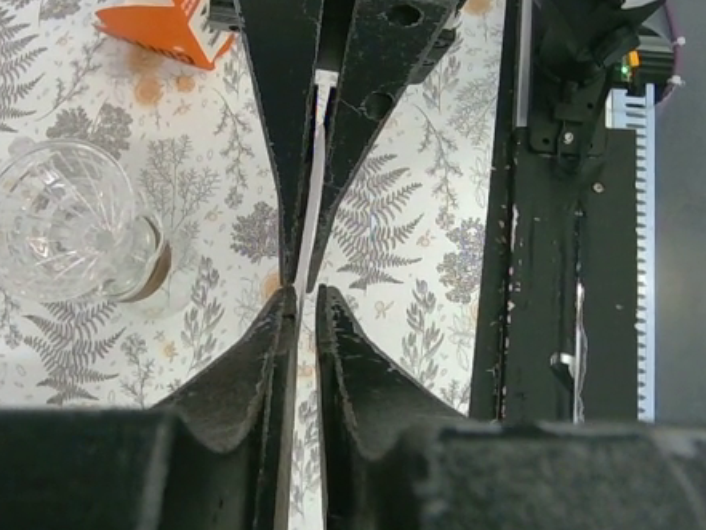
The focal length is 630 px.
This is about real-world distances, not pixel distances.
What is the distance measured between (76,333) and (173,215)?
0.473ft

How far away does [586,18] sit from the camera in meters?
0.492

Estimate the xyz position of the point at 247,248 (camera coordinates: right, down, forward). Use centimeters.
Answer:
(-10.1, -1.6, 59.3)

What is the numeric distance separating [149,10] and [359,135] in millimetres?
416

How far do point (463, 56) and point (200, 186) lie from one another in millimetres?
292

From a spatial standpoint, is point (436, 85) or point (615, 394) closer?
point (615, 394)

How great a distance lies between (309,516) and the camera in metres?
0.554

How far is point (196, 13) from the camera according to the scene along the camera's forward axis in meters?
0.537

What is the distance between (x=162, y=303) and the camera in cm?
58.5

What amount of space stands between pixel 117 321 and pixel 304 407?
0.194 metres

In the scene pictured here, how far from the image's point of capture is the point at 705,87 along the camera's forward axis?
0.613m

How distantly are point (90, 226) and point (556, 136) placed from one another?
424 millimetres

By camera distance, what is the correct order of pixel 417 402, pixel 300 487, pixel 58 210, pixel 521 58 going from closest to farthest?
pixel 417 402, pixel 58 210, pixel 300 487, pixel 521 58

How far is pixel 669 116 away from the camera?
0.609m

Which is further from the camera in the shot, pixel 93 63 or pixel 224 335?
pixel 93 63

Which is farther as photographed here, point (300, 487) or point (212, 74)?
point (212, 74)

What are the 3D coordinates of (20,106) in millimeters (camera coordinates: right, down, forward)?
(-347, -165, 621)

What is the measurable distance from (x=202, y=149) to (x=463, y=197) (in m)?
0.259

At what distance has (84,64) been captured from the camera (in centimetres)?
62.7

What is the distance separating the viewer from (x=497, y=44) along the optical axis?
62.5cm

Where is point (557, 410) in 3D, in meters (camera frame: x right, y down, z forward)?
(0.176, 0.125, 0.562)

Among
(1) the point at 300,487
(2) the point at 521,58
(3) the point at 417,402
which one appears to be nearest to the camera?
(3) the point at 417,402

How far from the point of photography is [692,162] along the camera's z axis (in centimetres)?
60.0
